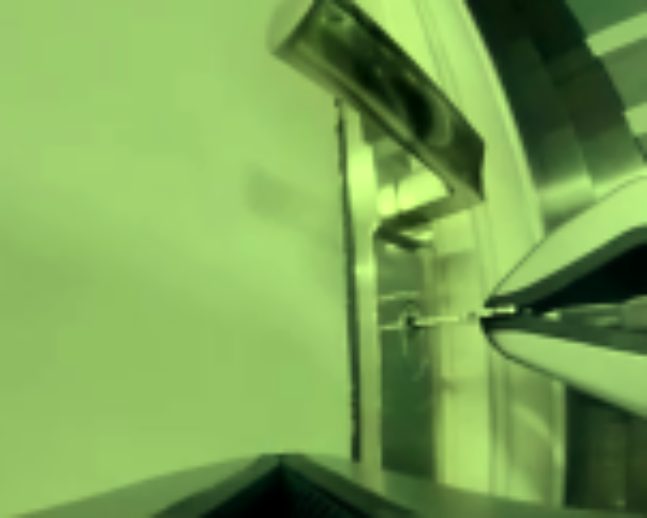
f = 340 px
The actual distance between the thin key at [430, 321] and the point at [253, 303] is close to 10.1 cm.
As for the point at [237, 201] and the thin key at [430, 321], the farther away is the thin key at [430, 321].
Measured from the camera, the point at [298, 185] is 15.8 cm away.
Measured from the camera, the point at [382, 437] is 14.4 cm away.
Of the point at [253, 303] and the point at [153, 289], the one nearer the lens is the point at [153, 289].
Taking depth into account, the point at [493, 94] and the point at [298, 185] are 26.7 cm apart.
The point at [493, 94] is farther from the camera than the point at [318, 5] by 22.9 cm.
